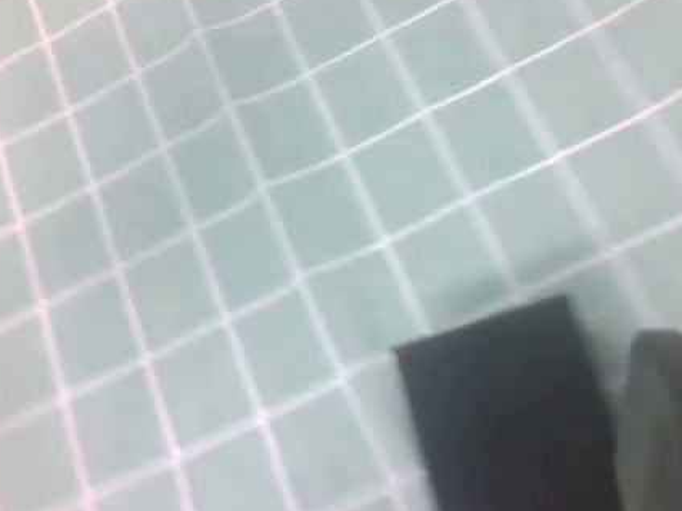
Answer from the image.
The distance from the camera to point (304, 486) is 15.3 inches.
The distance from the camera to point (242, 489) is 15.5 inches.
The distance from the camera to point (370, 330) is 15.9 inches.
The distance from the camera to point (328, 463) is 15.3 inches.
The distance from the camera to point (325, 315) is 16.2 inches.
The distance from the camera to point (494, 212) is 16.1 inches.
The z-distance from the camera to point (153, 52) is 19.1 inches.
